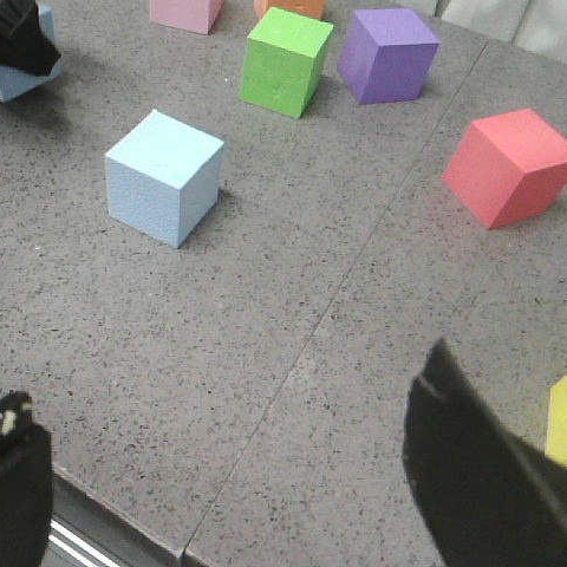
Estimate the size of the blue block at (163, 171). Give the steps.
Real size ~ 8.1 cm
Opposite edges: (136, 228), (186, 125)
Apparent size = sqrt((186 - 136)**2 + (228 - 125)**2) = 114 px
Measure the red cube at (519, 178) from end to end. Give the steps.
Real size ~ 8.9 cm
Opposite edges: (466, 132), (550, 204)
Apparent size = sqrt((550 - 466)**2 + (204 - 132)**2) = 111 px
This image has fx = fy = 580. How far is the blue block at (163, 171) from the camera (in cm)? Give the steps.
Distance = focal length * real size / apparent size = 580 * 8.1 / 114 = 41.2 cm
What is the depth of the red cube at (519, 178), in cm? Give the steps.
Distance = focal length * real size / apparent size = 580 * 8.9 / 111 = 46.5 cm
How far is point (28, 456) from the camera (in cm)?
10.5
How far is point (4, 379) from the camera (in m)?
0.341
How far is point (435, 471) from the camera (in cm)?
10.1
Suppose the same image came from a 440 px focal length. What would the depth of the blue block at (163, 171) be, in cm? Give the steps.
Distance = focal length * real size / apparent size = 440 * 8.1 / 114 = 31.3 cm
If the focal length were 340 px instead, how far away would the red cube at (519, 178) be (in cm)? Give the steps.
Distance = focal length * real size / apparent size = 340 * 8.9 / 111 = 27.3 cm
